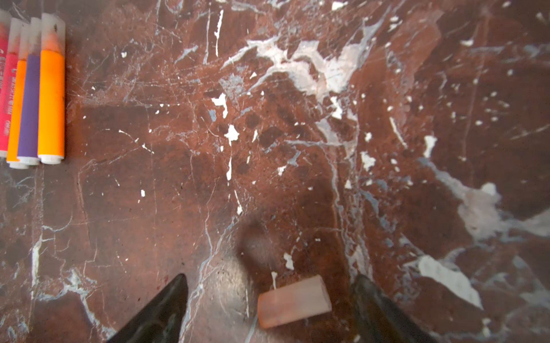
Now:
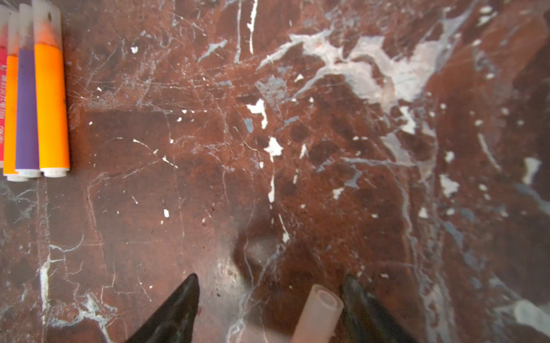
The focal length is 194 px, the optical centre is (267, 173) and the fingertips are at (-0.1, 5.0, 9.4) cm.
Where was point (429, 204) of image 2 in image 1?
[352, 177]
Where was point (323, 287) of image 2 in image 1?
[268, 252]
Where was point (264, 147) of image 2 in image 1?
[224, 133]
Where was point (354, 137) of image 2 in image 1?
[295, 122]
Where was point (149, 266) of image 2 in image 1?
[126, 241]
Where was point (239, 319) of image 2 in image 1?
[199, 284]
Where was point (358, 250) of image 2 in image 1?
[297, 218]
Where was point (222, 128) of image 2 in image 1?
[191, 118]
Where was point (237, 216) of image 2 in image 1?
[200, 193]
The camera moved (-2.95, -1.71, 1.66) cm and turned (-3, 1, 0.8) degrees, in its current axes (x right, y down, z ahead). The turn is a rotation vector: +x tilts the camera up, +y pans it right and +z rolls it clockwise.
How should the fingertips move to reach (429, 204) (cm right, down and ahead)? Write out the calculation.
Same point in image 1: (352, 177)
Lens distortion: small
Corrected for the turn = (352, 177) rotated by (3, -1, -0.8) degrees = (348, 166)
Disparity in x = 348 - 429 = -81 px
Pixels from centre = 348 - 267 = 81 px
Depth = (focal length * move right - pixels from centre * move ahead) / disparity = (194 * (-2.95) - 81 * 1.66) / (-81) = (-572.3 - 134.46) / (-81) = -706.76 / (-81) = 8.7 cm
Right of the camera = (x - centre x) * depth / focal length = (429 - 267) * 8.7 / 194 = 7.3 cm
Down from the camera = (y - centre y) * depth / focal length = (204 - 173) * 8.7 / 194 = 1.4 cm
From the fingertips = (right, down, depth) - fingertips = (7.3, 1.4, 8.7) - (-0.1, 5.0, 9.4) = (7.4, -3.6, -0.7) cm
Is that point where the fingertips would close? no
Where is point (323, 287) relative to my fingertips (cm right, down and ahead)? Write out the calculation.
Same point in image 1: (268, 252)
Lens distortion: small
Corrected for the turn = (268, 252) rotated by (3, -1, -0.8) degrees = (266, 240)
Disparity in x = 266 - 323 = -57 px
Pixels from centre = 266 - 267 = -1 px
Depth = (focal length * move right - pixels from centre * move ahead) / disparity = (194 * (-2.95) - (-1) * 1.66) / (-57) = (-572.3 - (-1.66)) / (-57) = -570.64 / (-57) = 10.0 cm
Right of the camera ~ 2.9 cm
Down from the camera ~ 5.5 cm
From the fingertips = (right, down, depth) - fingertips = (2.9, 5.5, 10.0) - (-0.1, 5.0, 9.4) = (3.0, 0.5, 0.6) cm
Is that point where the fingertips would close? maybe
